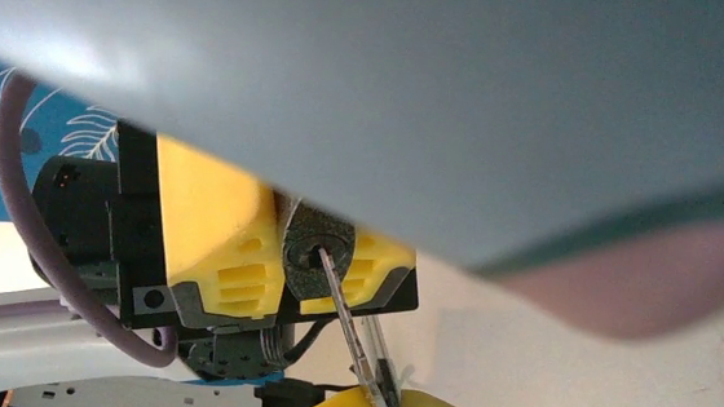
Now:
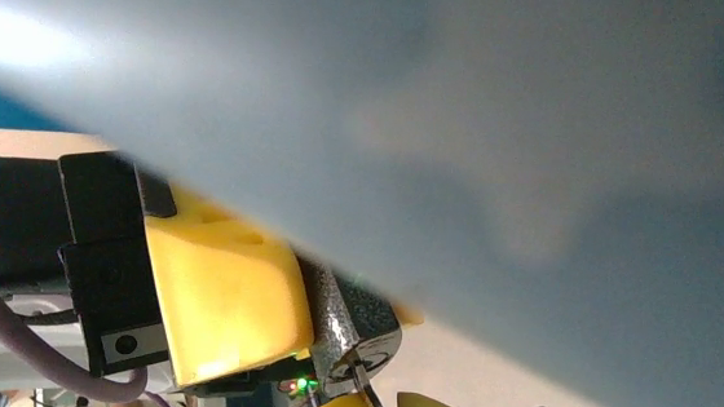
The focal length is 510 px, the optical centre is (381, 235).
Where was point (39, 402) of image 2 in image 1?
out of view
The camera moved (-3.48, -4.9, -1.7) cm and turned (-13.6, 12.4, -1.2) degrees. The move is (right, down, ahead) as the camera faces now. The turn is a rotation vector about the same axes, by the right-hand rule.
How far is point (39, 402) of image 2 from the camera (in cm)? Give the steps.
In image 1: out of view, so can't triangulate
Estimated depth: about 87.9 cm
